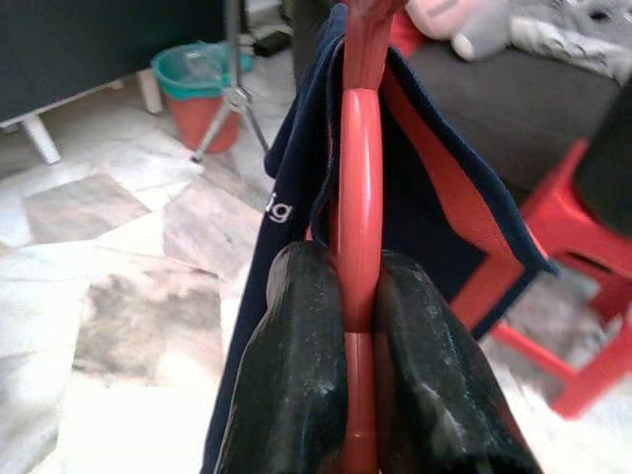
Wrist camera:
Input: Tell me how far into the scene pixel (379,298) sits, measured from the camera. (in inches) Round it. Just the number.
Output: 3
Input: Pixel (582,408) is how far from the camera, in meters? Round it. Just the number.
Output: 0.82
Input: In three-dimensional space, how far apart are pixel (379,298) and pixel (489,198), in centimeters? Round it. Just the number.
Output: 5
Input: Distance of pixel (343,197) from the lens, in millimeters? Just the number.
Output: 82
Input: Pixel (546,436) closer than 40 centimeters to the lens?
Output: Nope.
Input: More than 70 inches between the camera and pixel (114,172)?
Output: Nope.
